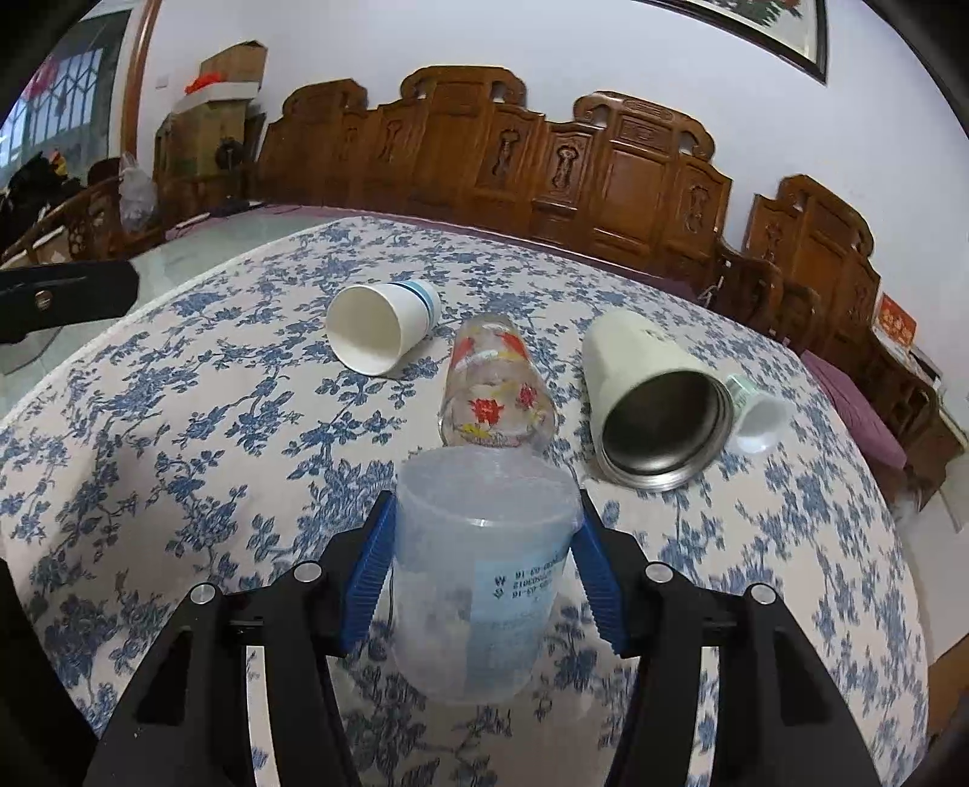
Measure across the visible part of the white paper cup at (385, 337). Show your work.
Actual span ≈ 6.7 cm
Edges: (379, 282), (389, 373)
Span in pixels = √((389 - 379)² + (373 - 282)²) = 92 px
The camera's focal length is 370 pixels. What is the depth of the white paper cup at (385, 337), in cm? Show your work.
Depth = focal length · actual span / span in pixels = 370 · 6.7 / 92 = 26.9 cm
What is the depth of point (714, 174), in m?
0.93
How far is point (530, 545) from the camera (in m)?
0.09
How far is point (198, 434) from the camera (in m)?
0.20
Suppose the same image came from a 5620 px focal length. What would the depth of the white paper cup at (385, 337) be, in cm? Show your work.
Depth = focal length · actual span / span in pixels = 5620 · 6.7 / 92 = 409.3 cm
